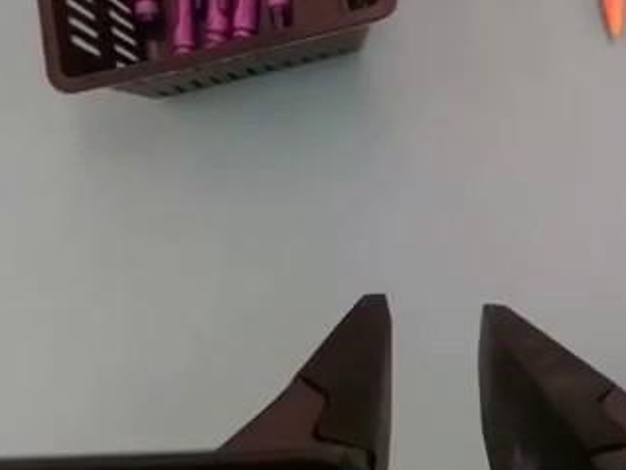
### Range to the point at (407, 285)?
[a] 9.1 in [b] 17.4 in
a

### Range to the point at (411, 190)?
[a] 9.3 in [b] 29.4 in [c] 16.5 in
a

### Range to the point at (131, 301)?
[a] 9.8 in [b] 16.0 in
a

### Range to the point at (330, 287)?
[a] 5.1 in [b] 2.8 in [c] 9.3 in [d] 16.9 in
c

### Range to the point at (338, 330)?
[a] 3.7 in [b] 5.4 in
a

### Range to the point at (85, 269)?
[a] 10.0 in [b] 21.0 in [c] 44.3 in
a

